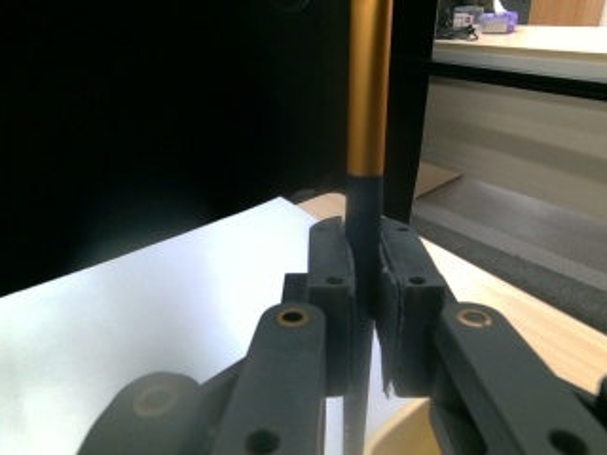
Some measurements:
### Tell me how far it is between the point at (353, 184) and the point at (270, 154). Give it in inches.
I'd say 38.5 inches.

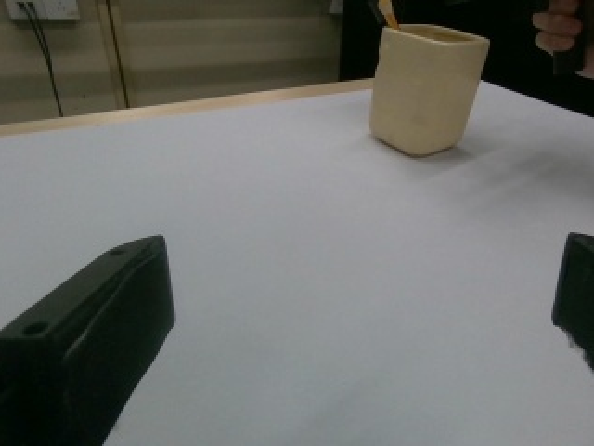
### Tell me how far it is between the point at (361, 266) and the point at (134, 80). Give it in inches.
I'd say 56.7 inches.

